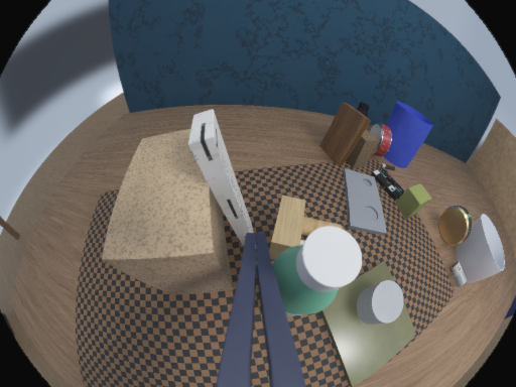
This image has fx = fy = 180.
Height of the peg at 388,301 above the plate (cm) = 3
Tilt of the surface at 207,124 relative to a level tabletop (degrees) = 10
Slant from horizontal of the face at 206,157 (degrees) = 90
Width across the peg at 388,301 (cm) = 5
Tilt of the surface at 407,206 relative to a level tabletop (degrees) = 90
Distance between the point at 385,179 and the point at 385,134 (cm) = 11
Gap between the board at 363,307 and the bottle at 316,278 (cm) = 2
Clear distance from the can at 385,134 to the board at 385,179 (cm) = 4
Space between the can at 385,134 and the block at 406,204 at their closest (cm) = 12
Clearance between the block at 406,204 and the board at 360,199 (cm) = 5
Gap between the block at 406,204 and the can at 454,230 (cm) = 6
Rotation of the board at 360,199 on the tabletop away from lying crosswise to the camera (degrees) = 75
